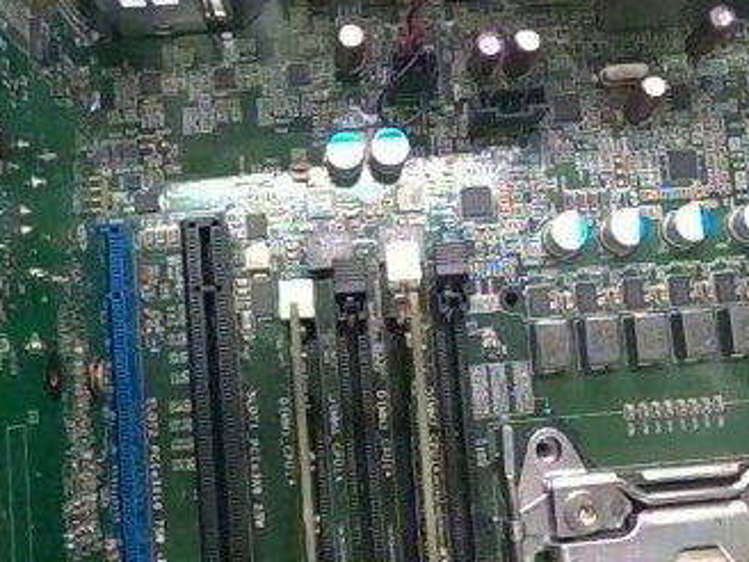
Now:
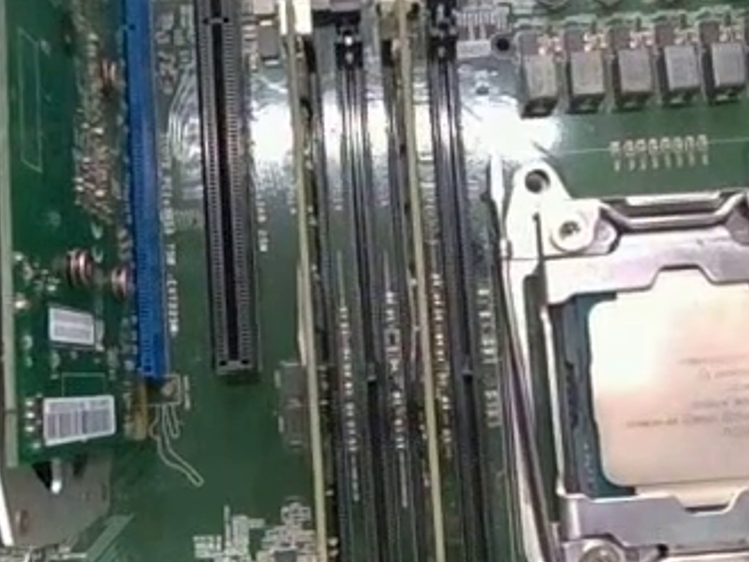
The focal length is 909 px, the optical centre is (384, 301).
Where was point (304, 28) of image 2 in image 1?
[307, 310]
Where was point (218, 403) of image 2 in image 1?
out of view
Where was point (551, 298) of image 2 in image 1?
out of view
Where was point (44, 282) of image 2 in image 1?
out of view
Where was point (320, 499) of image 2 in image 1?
out of view
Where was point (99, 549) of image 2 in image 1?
out of view
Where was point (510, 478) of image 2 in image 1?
out of view
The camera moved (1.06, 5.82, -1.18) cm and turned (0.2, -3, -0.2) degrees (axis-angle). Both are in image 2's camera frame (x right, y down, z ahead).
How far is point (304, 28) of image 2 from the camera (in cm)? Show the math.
Same point in image 1: (307, 310)
Lens distortion: small
With the camera's turn undone = (307, 310) rotated by (-0.2, 3, 0.2) degrees = (355, 313)
Shift in y = 313 − 28 = 285 px
Pixels from centre = 313 − 301 = 12 px
Depth = (focal length × move down − pixels from centre × move ahead) ÷ shift = (909 × 5.82 − 12 × (-1.18)) ÷ 285 = (5290.38 − (-14.16)) ÷ 285 = 5304.54 ÷ 285 = 18.6 cm
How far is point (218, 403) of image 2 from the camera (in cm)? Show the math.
Same point in image 1: out of view, so can't triangulate
Estimated depth ≈ 19.6 cm
